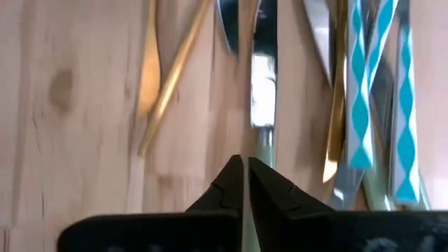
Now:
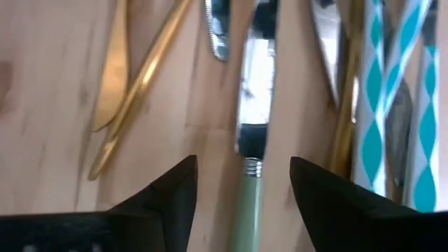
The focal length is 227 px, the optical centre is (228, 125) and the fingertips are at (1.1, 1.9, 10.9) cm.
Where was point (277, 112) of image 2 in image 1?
[282, 91]
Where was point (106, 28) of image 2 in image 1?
[140, 28]
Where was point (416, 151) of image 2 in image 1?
[398, 116]
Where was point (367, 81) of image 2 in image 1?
[352, 63]
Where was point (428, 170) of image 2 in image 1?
[408, 130]
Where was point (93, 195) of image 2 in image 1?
[141, 168]
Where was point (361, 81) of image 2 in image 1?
[349, 61]
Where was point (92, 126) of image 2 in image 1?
[136, 114]
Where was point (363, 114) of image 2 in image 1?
[352, 88]
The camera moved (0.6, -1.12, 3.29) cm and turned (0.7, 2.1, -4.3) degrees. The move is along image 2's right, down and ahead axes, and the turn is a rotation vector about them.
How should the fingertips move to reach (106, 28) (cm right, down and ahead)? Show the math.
Same point in image 1: (140, 28)
Lens distortion: small
Without the rotation = (140, 28) rotated by (-0.7, -2.1, 4.3) degrees = (138, 23)
Parallax in x = 138 − 106 = 32 px
Pixels from centre = 138 − 228 = -90 px
Depth = (focal length × move right − pixels from centre × move ahead) / parallax = (227 × 0.6 − (-90) × 3.29) / 32 = (136.2 − (-296.1)) / 32 = 432.3 / 32 = 13.5 cm
Right of the camera ≈ -7.4 cm
Down from the camera ≈ -5.9 cm
From the fingertips = (right, down, depth) − fingertips = (-7.4, -5.9, 13.5) − (1.1, 1.9, 10.9) = (-8.5, -7.8, 2.6) cm
Between the fingers? no
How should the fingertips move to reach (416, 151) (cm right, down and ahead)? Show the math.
Same point in image 1: (398, 116)
Lens distortion: small
Without the rotation = (398, 116) rotated by (-0.7, -2.1, 4.3) degrees = (385, 131)
Parallax in x = 385 − 416 = -31 px
Pixels from centre = 385 − 228 = 157 px
Depth = (focal length × move right − pixels from centre × move ahead) / parallax = (227 × 0.6 − 157 × 3.29) / (-31) = (136.2 − 516.53) / (-31) = -380.33 / (-31) = 12.3 cm
Right of the camera ≈ 10.4 cm
Down from the camera ≈ 1.4 cm
From the fingertips = (right, down, depth) − fingertips = (10.4, 1.4, 12.3) − (1.1, 1.9, 10.9) = (9.3, -0.5, 1.4) cm
Between the fingers? no
